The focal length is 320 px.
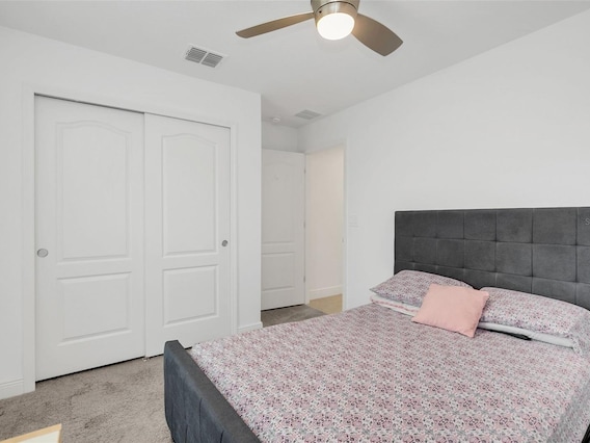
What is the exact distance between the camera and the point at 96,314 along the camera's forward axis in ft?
8.31

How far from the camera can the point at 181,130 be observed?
9.47 ft

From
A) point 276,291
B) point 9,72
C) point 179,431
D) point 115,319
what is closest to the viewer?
point 179,431

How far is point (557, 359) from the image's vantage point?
5.30ft

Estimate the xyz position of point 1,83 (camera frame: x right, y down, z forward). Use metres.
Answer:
(-2.00, -0.94, 2.11)

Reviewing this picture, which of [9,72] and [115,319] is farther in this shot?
[115,319]

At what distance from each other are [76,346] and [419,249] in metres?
2.94

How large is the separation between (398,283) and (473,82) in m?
1.72

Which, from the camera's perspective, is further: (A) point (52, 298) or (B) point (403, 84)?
(B) point (403, 84)

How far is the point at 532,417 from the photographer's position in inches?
45.4

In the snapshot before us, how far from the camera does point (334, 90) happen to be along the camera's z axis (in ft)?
10.5

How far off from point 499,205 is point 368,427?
2.04 metres

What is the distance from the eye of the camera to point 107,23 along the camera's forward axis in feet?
6.86

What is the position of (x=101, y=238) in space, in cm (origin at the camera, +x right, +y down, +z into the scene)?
(-158, 14, 254)

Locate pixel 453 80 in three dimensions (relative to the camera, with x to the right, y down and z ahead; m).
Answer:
(1.34, -1.19, 2.68)

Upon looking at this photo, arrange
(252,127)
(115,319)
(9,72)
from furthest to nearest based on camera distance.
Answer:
(252,127) → (115,319) → (9,72)

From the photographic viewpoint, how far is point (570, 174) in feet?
6.81

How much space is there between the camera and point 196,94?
2921 millimetres

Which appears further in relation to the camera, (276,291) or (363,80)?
(276,291)

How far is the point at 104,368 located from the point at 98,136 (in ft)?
6.18

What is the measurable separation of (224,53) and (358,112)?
1671mm

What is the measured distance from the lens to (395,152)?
3.17 m

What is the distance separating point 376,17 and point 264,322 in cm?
312
